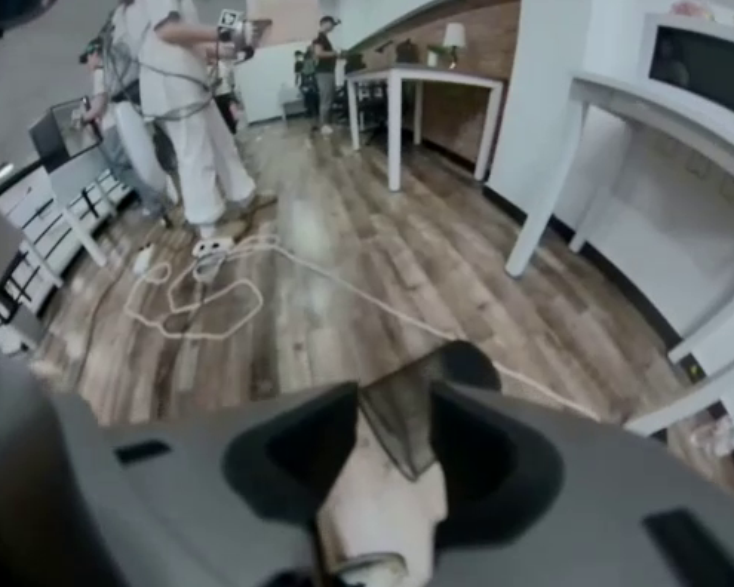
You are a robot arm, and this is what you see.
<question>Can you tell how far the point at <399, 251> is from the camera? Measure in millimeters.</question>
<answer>980 millimeters from the camera.</answer>
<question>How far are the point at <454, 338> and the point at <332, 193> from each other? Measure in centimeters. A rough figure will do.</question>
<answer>The distance is about 122 centimeters.</answer>
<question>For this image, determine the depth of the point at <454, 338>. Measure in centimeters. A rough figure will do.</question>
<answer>Looks like 68 centimeters.</answer>
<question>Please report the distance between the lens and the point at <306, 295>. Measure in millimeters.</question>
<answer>The depth is 844 millimeters.</answer>
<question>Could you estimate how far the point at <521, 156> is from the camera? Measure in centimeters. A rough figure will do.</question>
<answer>The camera is 91 centimeters from the point at <521, 156>.</answer>
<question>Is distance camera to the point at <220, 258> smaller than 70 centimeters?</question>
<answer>no</answer>
